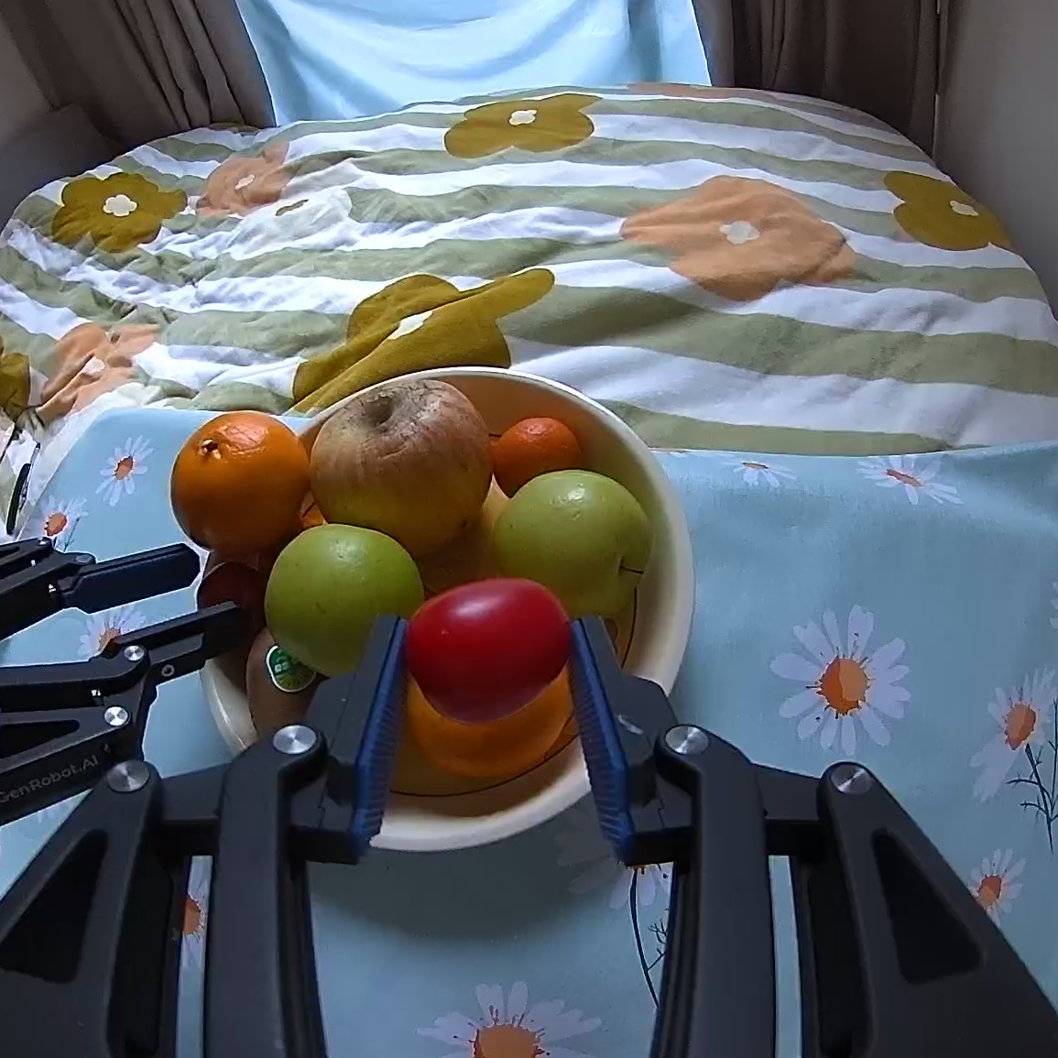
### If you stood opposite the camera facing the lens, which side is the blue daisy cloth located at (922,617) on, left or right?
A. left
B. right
A. left

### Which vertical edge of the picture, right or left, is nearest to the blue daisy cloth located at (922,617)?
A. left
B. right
B. right

